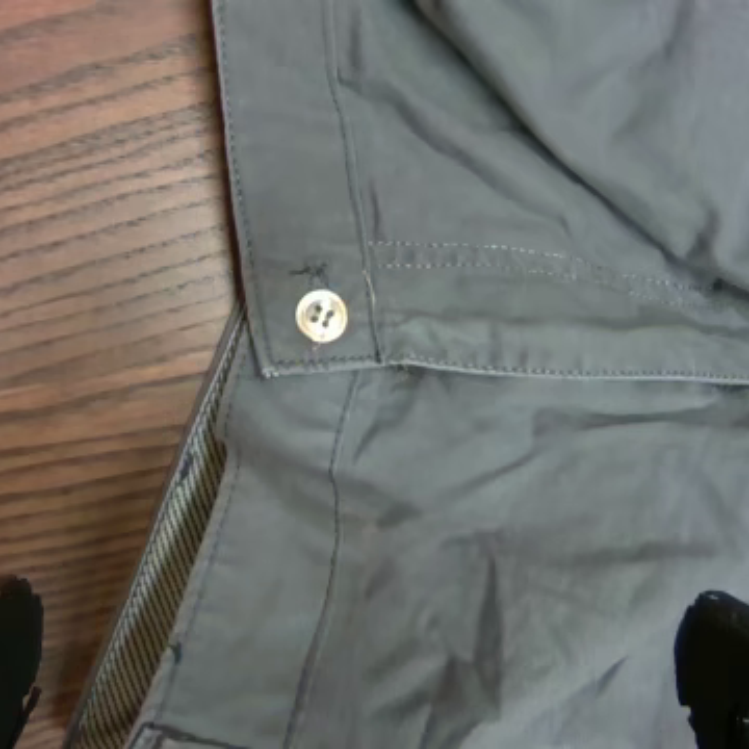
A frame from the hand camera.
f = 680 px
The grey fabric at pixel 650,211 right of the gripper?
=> Yep
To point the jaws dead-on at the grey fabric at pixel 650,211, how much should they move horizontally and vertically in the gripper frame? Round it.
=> Right 10 cm, then up 2 cm
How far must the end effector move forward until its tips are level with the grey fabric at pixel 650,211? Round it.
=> ~16 cm
